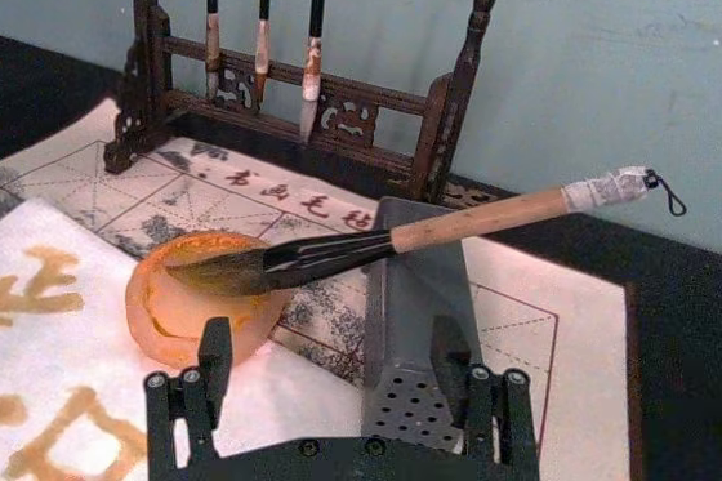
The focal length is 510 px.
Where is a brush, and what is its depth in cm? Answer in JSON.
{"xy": [299, 262], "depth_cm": 26.3}
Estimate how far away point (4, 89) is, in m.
0.561
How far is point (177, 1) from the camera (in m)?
0.546
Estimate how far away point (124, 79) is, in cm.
40.5
